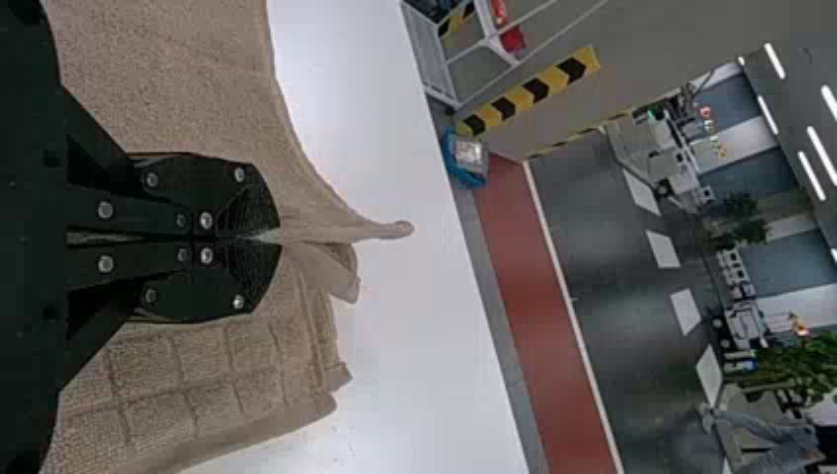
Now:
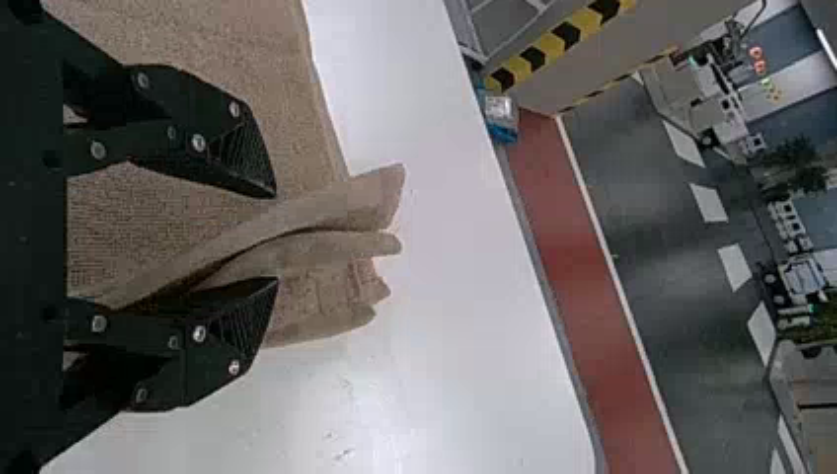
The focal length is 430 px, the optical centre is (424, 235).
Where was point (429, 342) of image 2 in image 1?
[388, 433]
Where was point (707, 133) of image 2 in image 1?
[663, 183]
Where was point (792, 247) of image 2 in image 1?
[737, 294]
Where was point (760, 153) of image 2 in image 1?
[709, 204]
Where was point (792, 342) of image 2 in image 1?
[737, 386]
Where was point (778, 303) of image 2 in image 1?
[724, 347]
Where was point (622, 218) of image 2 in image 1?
[582, 261]
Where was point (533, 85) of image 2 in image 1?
[503, 133]
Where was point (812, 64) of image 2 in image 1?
[753, 126]
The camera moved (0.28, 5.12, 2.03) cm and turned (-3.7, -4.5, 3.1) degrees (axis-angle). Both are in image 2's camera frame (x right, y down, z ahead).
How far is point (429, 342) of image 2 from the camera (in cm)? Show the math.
In image 1: (388, 433)
Lens distortion: small
Corrected for the turn = (388, 433) rotated by (3.7, 4.5, -3.1) degrees = (432, 401)
Disparity in y = 401 - 342 = 59 px
Pixels from centre = 401 - 235 = 166 px
Depth = (focal length × move down - pixels from centre × move ahead) / disparity = (430 × 5.12 - 166 × 2.03) / 59 = (2201.6 - 336.98) / 59 = 1864.62 / 59 = 31.6 cm
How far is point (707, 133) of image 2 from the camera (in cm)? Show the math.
In image 1: (663, 183)
Lens distortion: small
Corrected for the turn = (663, 183) rotated by (3.7, 4.5, -3.1) degrees = (708, 137)
Disparity in y = 137 - 133 = 4 px, too small to triangulate
Depth ≈ 753.1 cm
